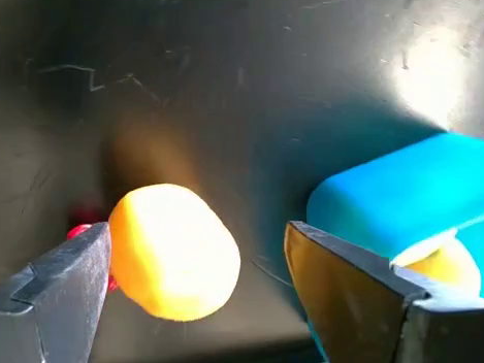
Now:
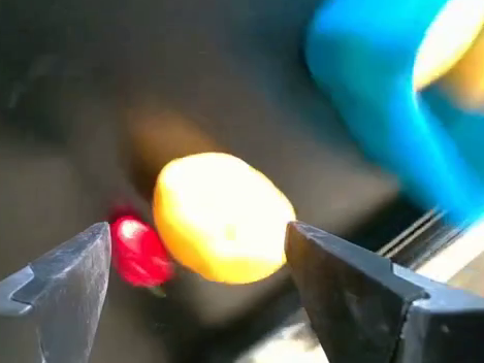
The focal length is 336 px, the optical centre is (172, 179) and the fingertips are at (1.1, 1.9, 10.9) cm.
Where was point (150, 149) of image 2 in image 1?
[130, 163]
